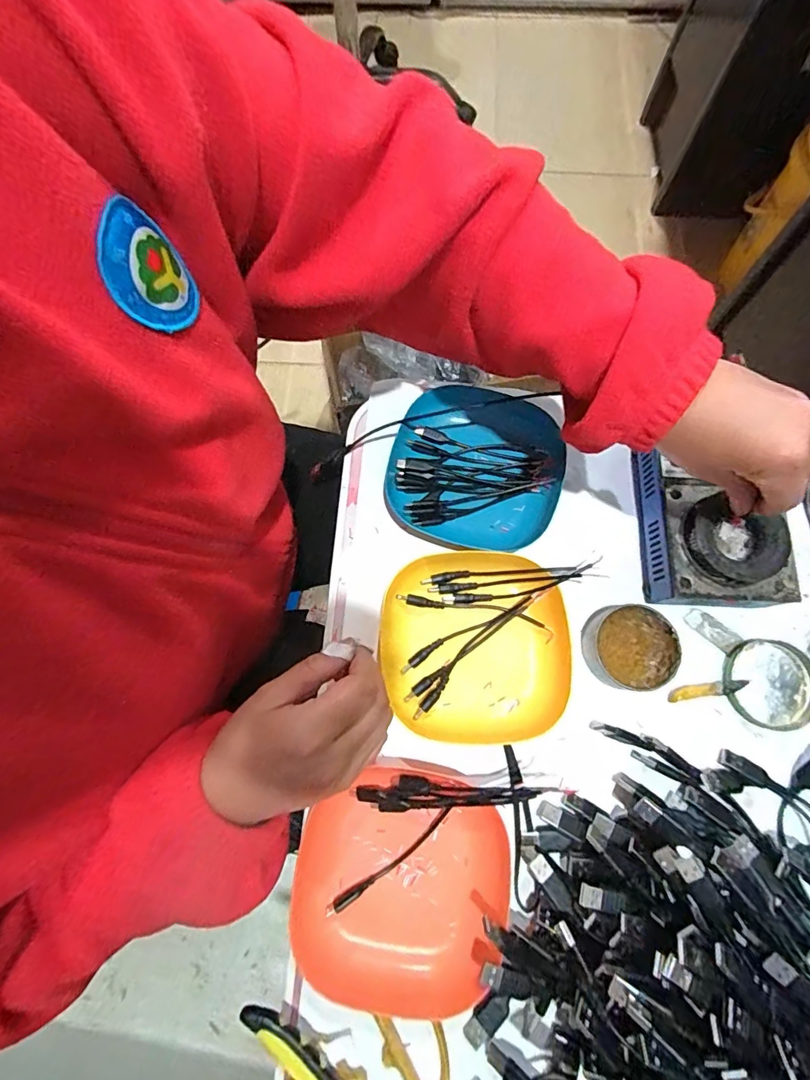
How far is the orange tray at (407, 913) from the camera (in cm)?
32.7
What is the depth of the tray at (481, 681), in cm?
37.0
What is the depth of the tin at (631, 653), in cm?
37.4
